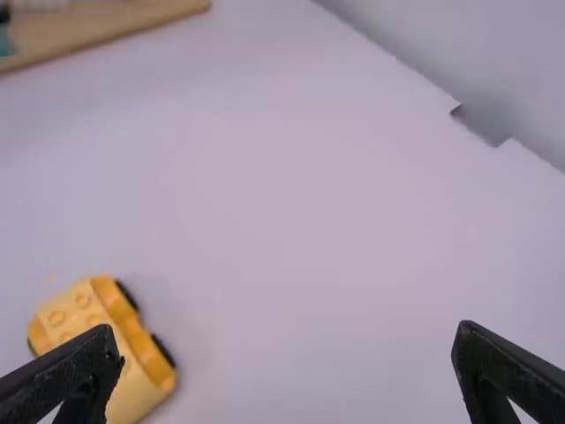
(1) nearer the camera? the surface at (102, 244) or the surface at (276, 90)
Solution: The surface at (102, 244).
(2) nearer the camera? the surface at (402, 157) or the surface at (264, 231)
Solution: The surface at (264, 231).
(3) nearer the camera? the surface at (272, 226) or the surface at (229, 132)
Solution: The surface at (272, 226).
(4) In this picture, how far from the camera is the surface at (83, 268) in m?
Solution: 0.260 m.
(5) distance from the surface at (264, 231) to the surface at (402, 157) in m?
Solution: 0.165 m.
(6) How far apart are the surface at (102, 244) and the surface at (272, 226) in real space, point to point in m?
Solution: 0.136 m.
